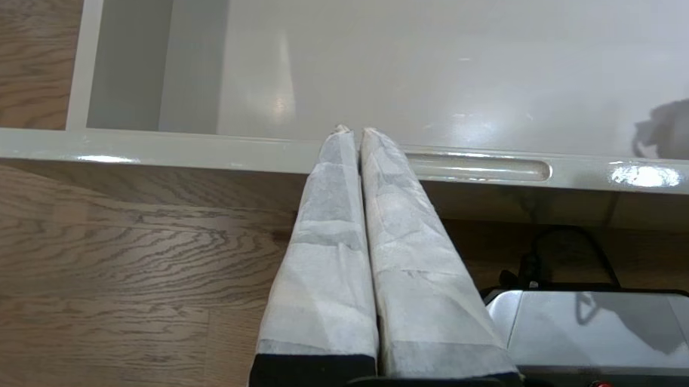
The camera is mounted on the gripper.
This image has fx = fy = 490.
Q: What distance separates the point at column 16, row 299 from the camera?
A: 84.7 centimeters
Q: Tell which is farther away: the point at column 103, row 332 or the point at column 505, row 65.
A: the point at column 103, row 332
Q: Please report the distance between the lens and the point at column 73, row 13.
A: 92.2 centimeters
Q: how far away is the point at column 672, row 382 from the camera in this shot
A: 62.9 centimeters
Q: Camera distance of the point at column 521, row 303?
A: 63.4 centimeters
